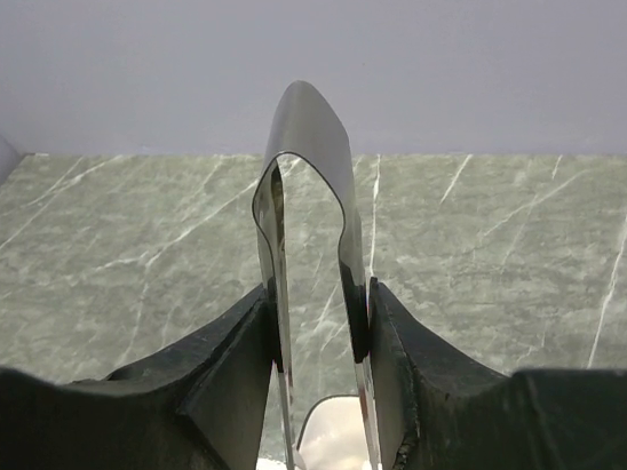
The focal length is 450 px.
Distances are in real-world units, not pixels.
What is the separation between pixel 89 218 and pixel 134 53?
7.91 inches

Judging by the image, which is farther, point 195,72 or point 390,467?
point 195,72

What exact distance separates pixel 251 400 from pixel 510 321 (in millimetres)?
273

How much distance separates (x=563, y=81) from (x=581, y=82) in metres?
0.014

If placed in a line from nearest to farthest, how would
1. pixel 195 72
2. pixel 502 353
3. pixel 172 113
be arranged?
1. pixel 502 353
2. pixel 195 72
3. pixel 172 113

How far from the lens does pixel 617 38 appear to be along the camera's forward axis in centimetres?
31.8

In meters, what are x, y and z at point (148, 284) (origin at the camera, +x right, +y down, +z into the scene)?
(-0.165, 0.049, 0.456)

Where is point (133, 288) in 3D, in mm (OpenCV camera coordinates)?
(-180, 54, 458)

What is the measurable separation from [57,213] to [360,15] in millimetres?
439

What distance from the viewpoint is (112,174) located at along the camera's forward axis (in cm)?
58.6

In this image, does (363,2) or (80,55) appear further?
(80,55)

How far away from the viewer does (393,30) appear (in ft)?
1.208

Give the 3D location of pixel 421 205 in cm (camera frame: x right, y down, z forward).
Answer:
(10.1, -2.8, 41.5)

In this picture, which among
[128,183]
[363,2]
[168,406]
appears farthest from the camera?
[128,183]

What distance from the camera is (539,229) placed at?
365mm

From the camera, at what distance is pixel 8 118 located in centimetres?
63.7

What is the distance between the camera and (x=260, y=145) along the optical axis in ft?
1.710

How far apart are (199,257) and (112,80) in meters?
0.233

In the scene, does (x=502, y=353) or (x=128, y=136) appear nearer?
(x=502, y=353)

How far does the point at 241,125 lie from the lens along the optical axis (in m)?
0.506

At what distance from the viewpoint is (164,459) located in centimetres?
6.1

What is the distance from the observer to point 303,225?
1.450 feet

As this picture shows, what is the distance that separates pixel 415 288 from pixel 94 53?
1.361 ft
